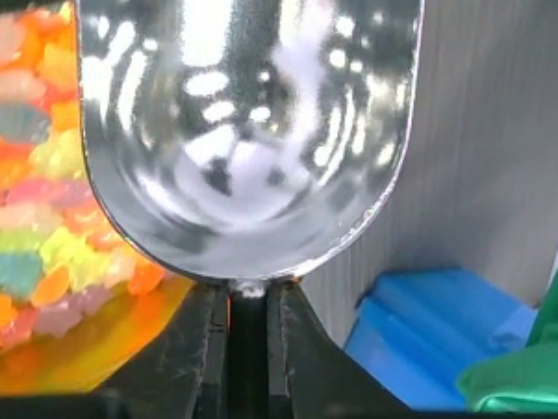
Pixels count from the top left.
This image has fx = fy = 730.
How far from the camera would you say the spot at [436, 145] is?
about 487 millimetres
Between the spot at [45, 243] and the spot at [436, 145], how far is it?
about 286 millimetres
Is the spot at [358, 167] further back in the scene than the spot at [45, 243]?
no
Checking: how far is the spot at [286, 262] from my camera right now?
about 133 millimetres
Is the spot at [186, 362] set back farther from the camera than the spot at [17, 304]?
no
